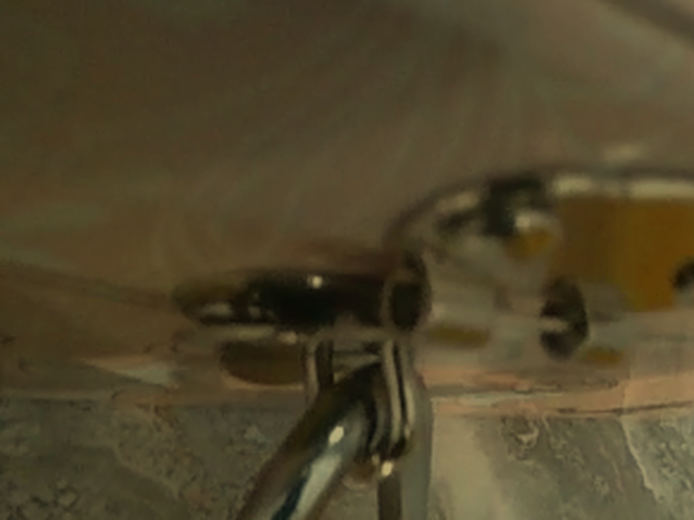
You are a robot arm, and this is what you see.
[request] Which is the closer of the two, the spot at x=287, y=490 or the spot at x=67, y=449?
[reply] the spot at x=287, y=490
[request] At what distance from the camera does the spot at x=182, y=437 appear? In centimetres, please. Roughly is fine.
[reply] 11 cm
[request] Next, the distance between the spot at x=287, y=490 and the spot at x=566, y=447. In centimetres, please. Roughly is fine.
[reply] 10 cm
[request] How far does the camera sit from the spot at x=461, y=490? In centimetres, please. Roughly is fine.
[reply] 13 cm
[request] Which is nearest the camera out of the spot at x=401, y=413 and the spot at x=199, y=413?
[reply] the spot at x=401, y=413
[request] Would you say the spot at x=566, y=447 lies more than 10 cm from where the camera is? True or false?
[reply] true
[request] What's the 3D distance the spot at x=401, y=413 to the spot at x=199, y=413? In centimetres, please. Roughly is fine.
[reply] 5 cm
